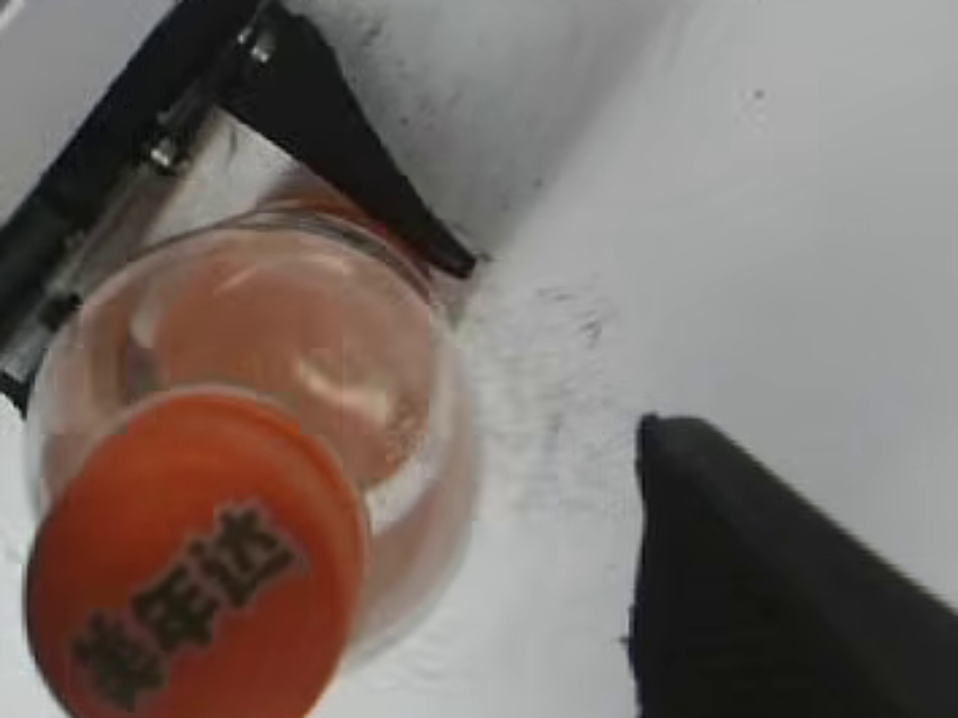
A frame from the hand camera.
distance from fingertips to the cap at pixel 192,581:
15 millimeters
